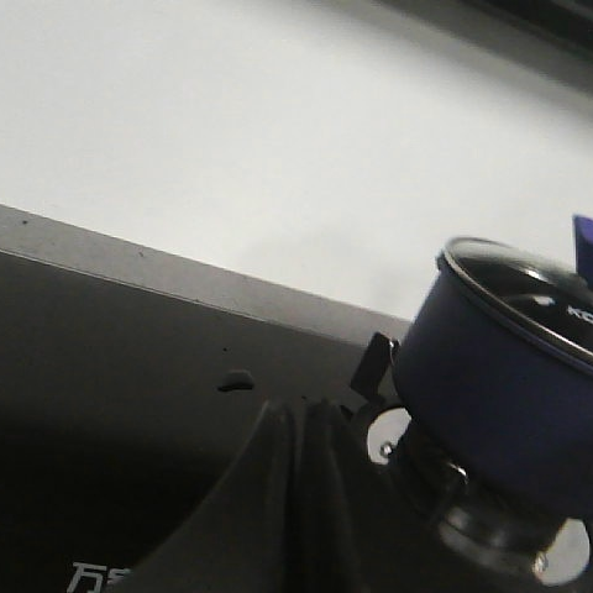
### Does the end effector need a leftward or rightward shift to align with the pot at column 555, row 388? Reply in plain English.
The pot at column 555, row 388? right.

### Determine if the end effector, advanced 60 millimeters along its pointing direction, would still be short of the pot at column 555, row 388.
Yes

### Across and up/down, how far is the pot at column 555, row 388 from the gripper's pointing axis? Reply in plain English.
It's 119 millimeters right and 78 millimeters down in the gripper's frame.

